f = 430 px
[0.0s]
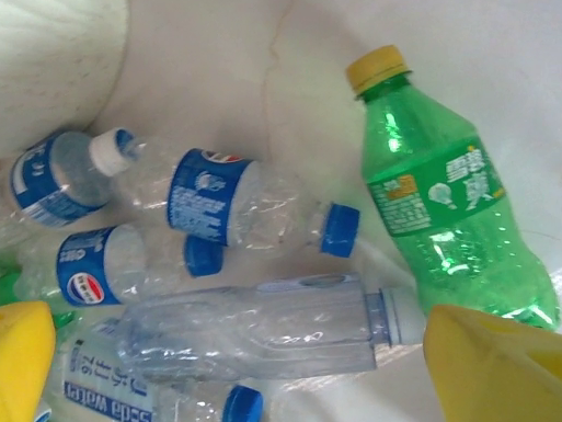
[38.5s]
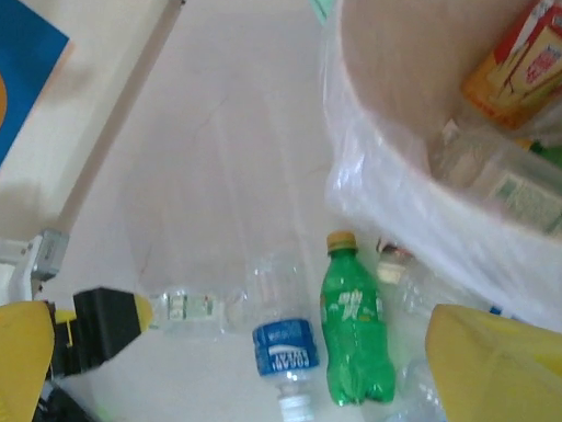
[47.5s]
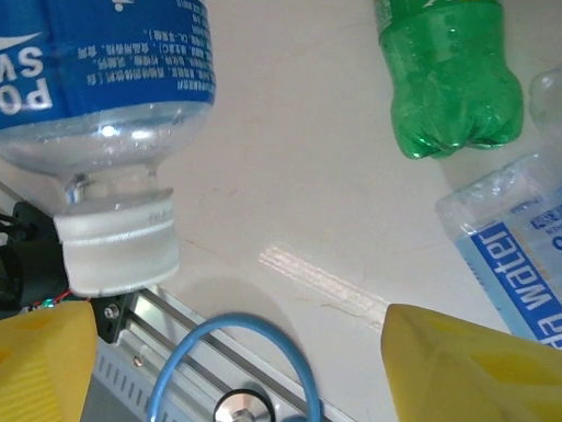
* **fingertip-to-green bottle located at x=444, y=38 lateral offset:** 10 cm to the right
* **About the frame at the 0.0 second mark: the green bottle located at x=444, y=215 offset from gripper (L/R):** 10 cm to the right
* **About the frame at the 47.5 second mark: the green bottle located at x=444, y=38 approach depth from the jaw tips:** 14 cm
